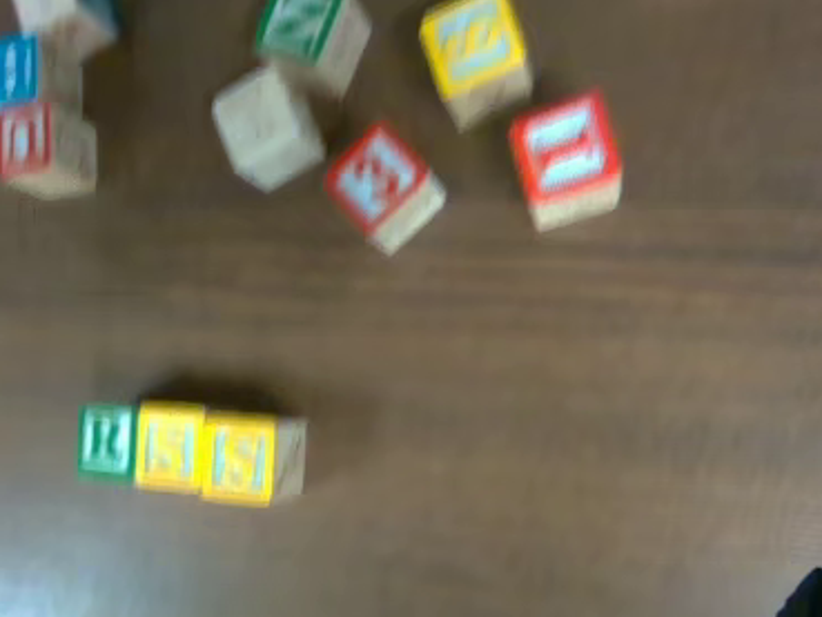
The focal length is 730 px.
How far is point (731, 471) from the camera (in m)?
0.249
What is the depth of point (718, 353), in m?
0.251
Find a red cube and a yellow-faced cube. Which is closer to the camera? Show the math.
Red cube: at (564, 141), depth ≈ 24.0 cm
Yellow-faced cube: at (172, 422), depth ≈ 28.6 cm
Depths: 24.0 < 28.6
Closer: red cube
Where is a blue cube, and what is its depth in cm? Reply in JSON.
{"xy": [30, 72], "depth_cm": 31.4}
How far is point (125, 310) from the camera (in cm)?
33.1
